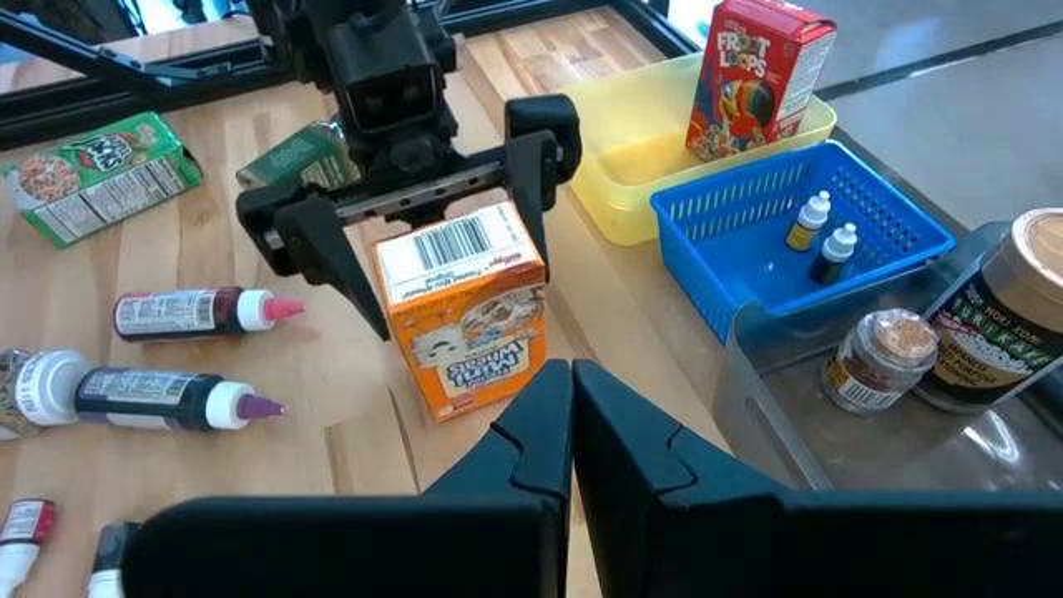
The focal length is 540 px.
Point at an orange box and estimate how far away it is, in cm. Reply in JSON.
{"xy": [462, 268], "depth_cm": 23.6}
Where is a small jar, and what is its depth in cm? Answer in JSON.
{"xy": [884, 357], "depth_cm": 27.9}
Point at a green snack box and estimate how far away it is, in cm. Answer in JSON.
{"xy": [93, 180], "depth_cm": 42.6}
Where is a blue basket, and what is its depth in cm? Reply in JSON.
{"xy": [728, 213], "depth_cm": 39.3}
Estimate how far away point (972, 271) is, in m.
0.27
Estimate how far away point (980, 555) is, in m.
0.04
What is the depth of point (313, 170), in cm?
43.1
